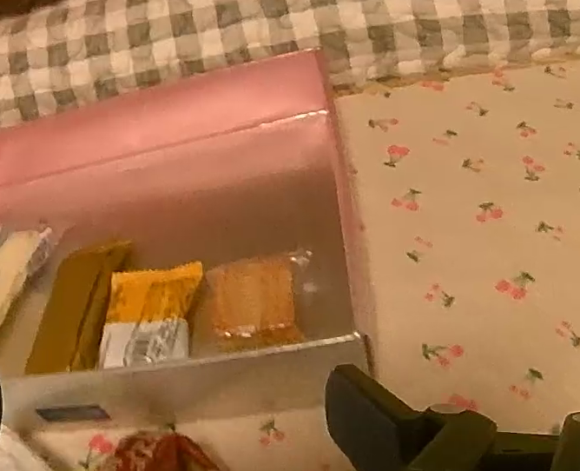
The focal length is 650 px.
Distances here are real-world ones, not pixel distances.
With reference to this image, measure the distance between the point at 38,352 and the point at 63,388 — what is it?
6.2 cm

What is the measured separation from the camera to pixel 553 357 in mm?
248

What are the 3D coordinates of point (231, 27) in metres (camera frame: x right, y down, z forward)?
(-0.034, -0.131, 0.394)

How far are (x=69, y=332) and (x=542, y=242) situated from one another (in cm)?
22.7

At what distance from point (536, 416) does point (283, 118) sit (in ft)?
0.75

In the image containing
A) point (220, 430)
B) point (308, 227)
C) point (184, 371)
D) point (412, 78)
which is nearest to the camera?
point (184, 371)

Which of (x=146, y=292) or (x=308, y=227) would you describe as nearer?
(x=146, y=292)

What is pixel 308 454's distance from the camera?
0.24 m

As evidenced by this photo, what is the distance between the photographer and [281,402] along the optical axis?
9.85 inches

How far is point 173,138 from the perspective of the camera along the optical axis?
1.283 feet

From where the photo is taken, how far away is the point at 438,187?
12.88 inches

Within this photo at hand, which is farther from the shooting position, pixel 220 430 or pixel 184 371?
pixel 220 430

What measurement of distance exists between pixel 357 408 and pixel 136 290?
203mm

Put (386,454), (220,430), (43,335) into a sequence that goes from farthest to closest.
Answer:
(43,335), (220,430), (386,454)

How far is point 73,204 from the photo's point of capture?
1.243 feet

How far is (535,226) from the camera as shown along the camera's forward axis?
0.29m

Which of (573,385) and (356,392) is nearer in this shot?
(356,392)

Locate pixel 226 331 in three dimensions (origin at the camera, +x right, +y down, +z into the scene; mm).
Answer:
(-25, 39, 261)

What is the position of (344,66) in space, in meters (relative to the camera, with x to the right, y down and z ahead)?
(0.036, -0.105, 0.397)

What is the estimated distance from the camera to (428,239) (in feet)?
1.00

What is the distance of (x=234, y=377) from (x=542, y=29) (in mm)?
297

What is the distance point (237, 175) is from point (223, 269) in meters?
0.09

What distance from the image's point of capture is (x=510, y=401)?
0.784ft
